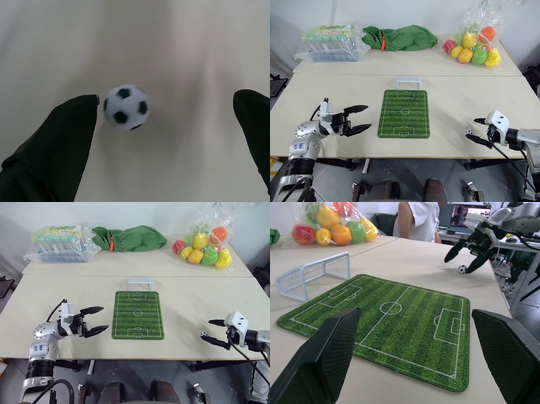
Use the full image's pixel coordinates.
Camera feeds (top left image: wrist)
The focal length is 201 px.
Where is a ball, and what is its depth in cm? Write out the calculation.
Pixel: (126, 107)
Opposite edges: (103, 107), (149, 107)
Size in pixels = 149 - 103 = 46 px
Physical size ≈ 2.2 cm
Depth = focal length × physical size / size in pixels = 201 × 2.2 / 46 = 9.6 cm
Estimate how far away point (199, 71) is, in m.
0.130
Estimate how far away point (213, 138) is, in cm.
11.5
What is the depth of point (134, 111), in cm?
9.1
